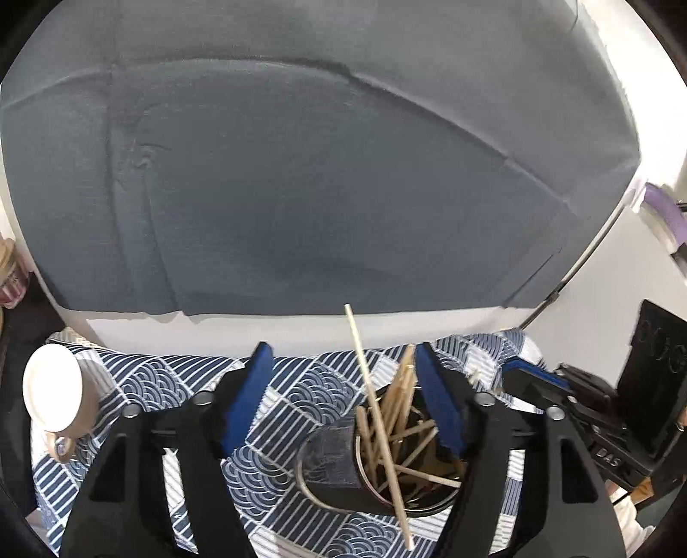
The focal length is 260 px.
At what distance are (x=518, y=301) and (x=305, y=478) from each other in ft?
2.147

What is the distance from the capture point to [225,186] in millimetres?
204

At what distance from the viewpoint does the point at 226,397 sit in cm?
7.8

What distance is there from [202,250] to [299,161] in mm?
136

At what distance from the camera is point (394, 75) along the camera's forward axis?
16.2 centimetres

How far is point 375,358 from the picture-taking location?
0.387 meters

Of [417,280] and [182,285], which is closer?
[182,285]

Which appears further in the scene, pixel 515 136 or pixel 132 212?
pixel 515 136

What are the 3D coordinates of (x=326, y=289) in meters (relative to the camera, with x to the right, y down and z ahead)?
(-0.021, 0.014, 0.351)

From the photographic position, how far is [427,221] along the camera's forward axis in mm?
299

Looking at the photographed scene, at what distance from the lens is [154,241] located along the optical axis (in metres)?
0.220

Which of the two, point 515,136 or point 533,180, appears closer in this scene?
point 515,136

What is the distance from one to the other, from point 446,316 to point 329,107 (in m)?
0.457

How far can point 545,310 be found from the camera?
711 mm

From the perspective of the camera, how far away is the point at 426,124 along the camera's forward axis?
20.2 cm

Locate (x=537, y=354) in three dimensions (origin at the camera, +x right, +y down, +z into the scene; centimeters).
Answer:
(49.6, 19.0, 51.5)

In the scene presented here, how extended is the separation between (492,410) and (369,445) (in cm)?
11.0

